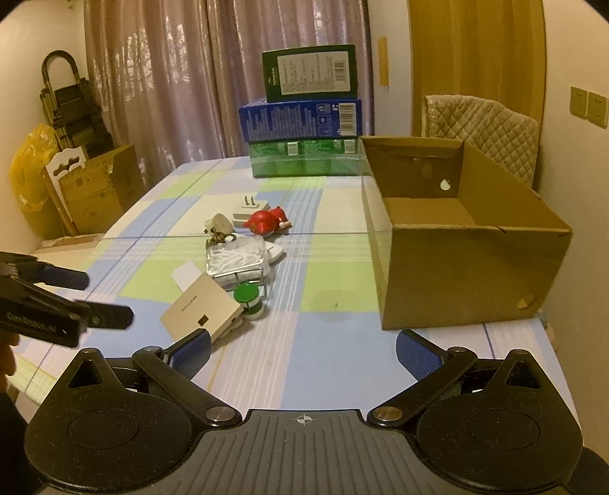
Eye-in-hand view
1. Edge to edge, how wide is the red toy?
Around 0.043 m, I'd say.
